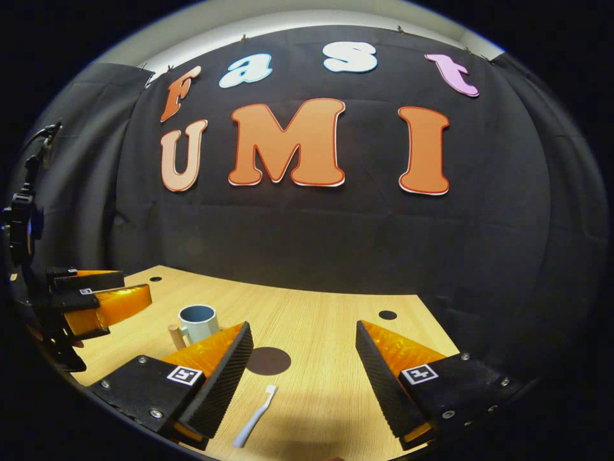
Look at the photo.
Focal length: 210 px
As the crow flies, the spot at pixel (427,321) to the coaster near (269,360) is 38.2 cm.
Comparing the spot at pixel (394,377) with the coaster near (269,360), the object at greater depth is the coaster near (269,360).
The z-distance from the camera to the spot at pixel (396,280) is 56.4 cm.
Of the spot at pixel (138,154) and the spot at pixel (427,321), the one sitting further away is the spot at pixel (138,154).
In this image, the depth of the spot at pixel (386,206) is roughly 52.3 cm.
